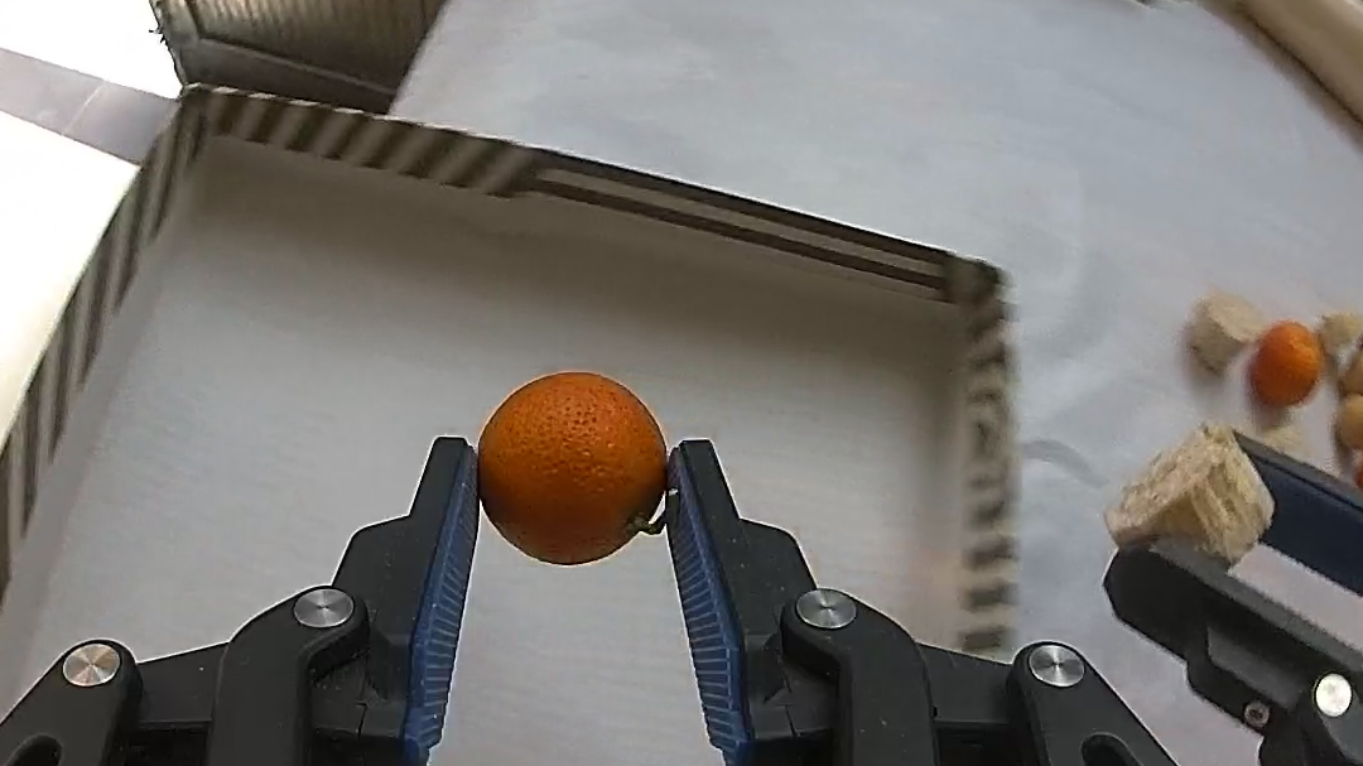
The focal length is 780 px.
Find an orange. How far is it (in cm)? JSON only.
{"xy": [574, 456], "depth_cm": 11.1}
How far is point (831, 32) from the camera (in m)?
0.265
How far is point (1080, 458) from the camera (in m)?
0.194
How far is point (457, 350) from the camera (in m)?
0.192
